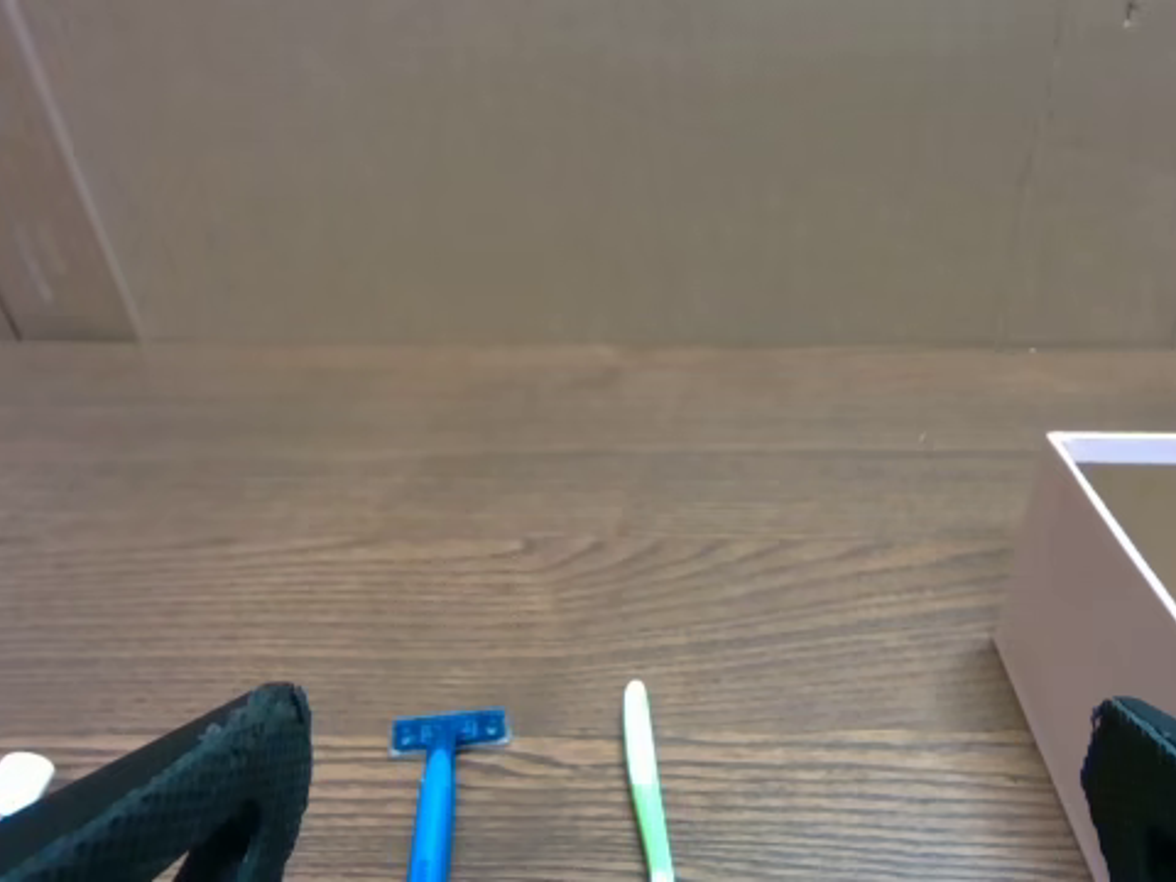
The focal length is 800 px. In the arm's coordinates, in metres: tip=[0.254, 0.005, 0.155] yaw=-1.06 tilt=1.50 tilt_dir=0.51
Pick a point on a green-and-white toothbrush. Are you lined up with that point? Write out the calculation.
Green-and-white toothbrush: at (638, 711)
Where the gripper would land if it went straight down: below the picture
Gap right in the picture: about -0.020 m
Gap up in the picture: about 0.144 m
Picture right, in the arm's axes = (cos(yaw), sin(yaw)) = (cos(-1.06), sin(-1.06)) = (0.489, -0.872)
Picture up, in the arm's axes = (-sin(yaw), cos(yaw)) = (0.872, 0.489)
Move = gap right * picture right + gap up * picture up = -0.020 * (0.489, -0.872) + 0.144 * (0.872, 0.489) = (0.116, 0.088) m
New position = tip + move = (0.254, 0.005) + (0.116, 0.088) = (0.370, 0.093) m
Length of the move = sqrt(0.116^2 + 0.088^2) = 0.146 m
Lined up (within 0.02 m)? 0.146 >= 0.02, so no
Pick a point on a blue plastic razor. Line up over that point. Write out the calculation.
Blue plastic razor: at (432, 736)
Where the gripper would land if it went straight down: below the picture
Gap right in the picture: about -0.093 m
Gap up in the picture: about 0.129 m
Picture right, in the arm's axes = (cos(yaw), sin(yaw)) = (cos(-1.06), sin(-1.06)) = (0.489, -0.872)
Picture up, in the arm's axes = (-sin(yaw), cos(yaw)) = (0.872, 0.489)
Move = gap right * picture right + gap up * picture up = -0.093 * (0.489, -0.872) + 0.129 * (0.872, 0.489) = (0.067, 0.144) m
New position = tip + move = (0.254, 0.005) + (0.067, 0.144) = (0.321, 0.149) m
Length of the move = sqrt(0.067^2 + 0.144^2) = 0.159 m
Lined up before moving (within 0.02 m)? 0.159 >= 0.02, so no
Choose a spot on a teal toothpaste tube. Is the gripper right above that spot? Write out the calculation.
Teal toothpaste tube: at (11, 787)
Where the gripper would land if it went straight down: below the picture
Gap right in the picture: about -0.220 m
Gap up in the picture: about 0.099 m
Picture right, in the arm's axes = (cos(yaw), sin(yaw)) = (cos(-1.06), sin(-1.06)) = (0.489, -0.872)
Picture up, in the arm's axes = (-sin(yaw), cos(yaw)) = (0.872, 0.489)
Move = gap right * picture right + gap up * picture up = -0.220 * (0.489, -0.872) + 0.099 * (0.872, 0.489) = (-0.021, 0.240) m
New position = tip + move = (0.254, 0.005) + (-0.021, 0.240) = (0.233, 0.245) m
Length of the move = sqrt((-0.021)^2 + 0.240^2) = 0.241 m
Lined up (within 0.02 m)? 0.241 >= 0.02, so no
